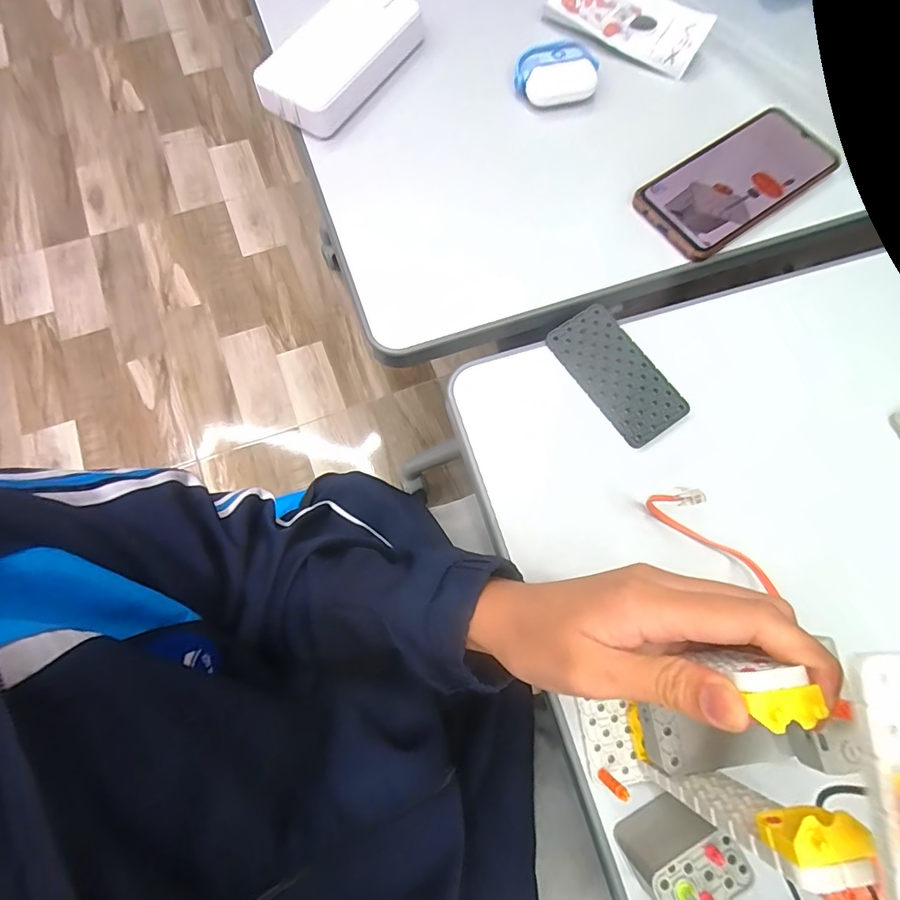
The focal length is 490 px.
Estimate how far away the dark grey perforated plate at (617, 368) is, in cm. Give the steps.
Edge pixels: (569, 319), (664, 431)
Physical size parallel to the image plane ≈ 10.2 cm
Size in pixels = √((664 − 569)² + (431 − 319)²) = 147 px
Depth = focal length × physical size ÷ size in pixels = 490 × 10.2 ÷ 147 = 34.0 cm
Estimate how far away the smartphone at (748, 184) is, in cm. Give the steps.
Edge pixels: (660, 233), (809, 130)
Physical size parallel to the image plane ≈ 14.2 cm
Size in pixels = √((809 − 660)² + (233 − 130)²) = 181 px
Depth = focal length × physical size ÷ size in pixels = 490 × 14.2 ÷ 181 = 38.4 cm
